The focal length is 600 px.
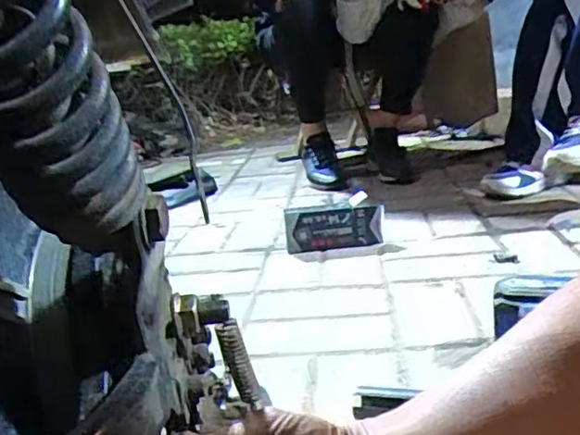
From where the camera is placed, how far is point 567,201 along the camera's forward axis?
116.0 centimetres

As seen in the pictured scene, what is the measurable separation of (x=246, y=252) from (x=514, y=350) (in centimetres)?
76.1

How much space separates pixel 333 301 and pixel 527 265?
1.012 feet

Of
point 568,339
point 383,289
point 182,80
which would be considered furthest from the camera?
point 182,80

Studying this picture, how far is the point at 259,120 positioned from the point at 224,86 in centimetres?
20.7

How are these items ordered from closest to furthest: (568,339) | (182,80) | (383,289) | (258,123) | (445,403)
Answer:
1. (568,339)
2. (445,403)
3. (383,289)
4. (182,80)
5. (258,123)

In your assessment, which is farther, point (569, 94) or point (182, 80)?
point (182, 80)

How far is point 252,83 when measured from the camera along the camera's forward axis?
2.658 m

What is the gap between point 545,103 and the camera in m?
1.223

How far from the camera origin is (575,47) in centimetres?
110.3

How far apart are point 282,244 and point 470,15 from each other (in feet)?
2.422

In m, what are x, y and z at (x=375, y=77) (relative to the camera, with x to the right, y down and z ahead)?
(0.240, -0.393, 1.691)

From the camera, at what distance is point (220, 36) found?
231.0 centimetres

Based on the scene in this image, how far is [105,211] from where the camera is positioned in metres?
0.203

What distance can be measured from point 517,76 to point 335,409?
964 mm

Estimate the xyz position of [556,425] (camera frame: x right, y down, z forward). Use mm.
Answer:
(137, 107, 311)

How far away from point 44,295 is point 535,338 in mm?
250

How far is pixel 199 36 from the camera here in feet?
7.327

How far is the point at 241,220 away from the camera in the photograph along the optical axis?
1.280 meters

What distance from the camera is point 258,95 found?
2.694m

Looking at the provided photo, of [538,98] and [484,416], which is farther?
[538,98]

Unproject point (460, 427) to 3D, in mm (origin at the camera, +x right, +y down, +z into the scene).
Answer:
(93, 115, 330)
